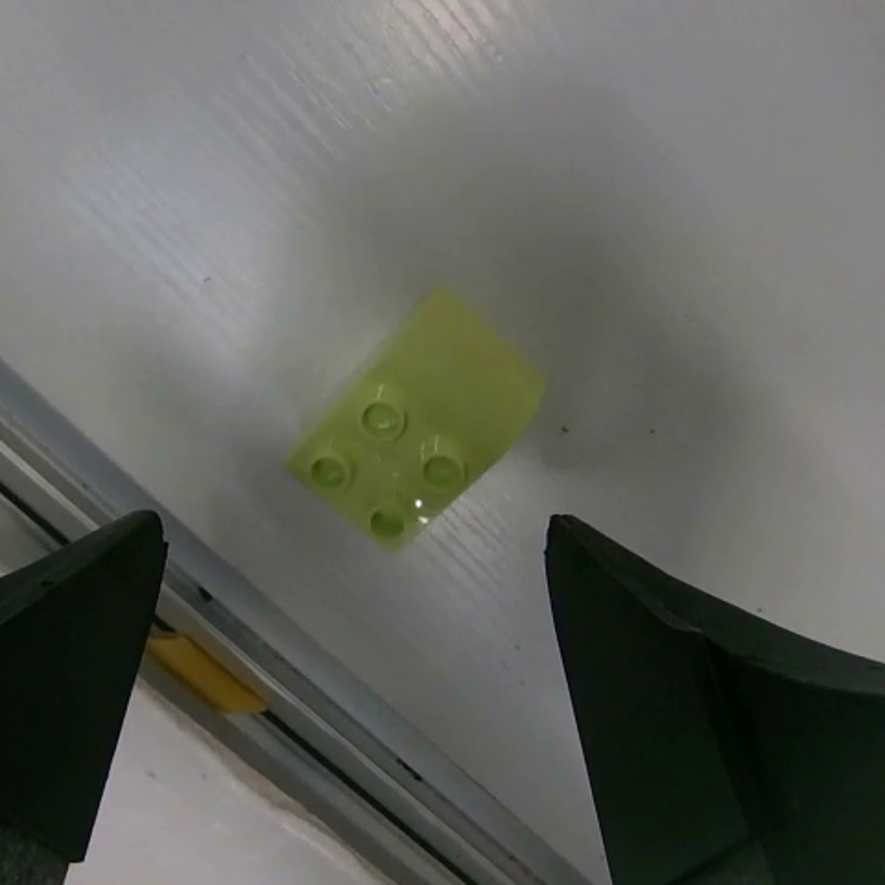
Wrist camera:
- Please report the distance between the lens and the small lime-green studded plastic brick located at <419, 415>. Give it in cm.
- Estimated at 14.2 cm.
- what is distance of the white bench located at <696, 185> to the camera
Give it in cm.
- The camera is 13.8 cm from the white bench located at <696, 185>.
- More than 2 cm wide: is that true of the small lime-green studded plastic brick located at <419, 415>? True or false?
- True
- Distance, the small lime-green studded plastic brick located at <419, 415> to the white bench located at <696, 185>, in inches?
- Somewhere around 2.7 in.
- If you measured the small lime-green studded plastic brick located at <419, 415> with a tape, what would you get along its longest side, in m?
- I'd say 0.048 m.
